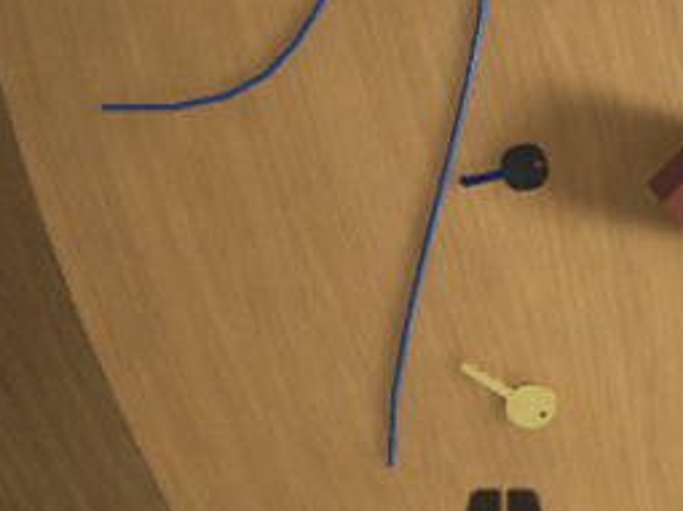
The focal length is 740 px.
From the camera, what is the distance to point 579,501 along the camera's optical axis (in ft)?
1.374

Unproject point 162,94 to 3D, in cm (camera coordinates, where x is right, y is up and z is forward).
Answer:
(-10.2, 8.7, 40.0)

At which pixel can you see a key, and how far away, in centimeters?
(515,169), 36.3 centimeters

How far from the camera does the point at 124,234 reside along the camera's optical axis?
433 mm

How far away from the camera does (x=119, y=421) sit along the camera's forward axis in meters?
1.431

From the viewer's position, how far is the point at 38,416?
148.6 centimetres

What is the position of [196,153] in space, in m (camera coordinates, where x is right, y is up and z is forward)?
(-0.081, 0.055, 0.406)

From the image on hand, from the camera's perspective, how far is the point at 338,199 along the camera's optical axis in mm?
394

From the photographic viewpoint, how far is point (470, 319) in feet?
1.304

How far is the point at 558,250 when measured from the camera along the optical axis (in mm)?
374

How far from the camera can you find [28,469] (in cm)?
155.1
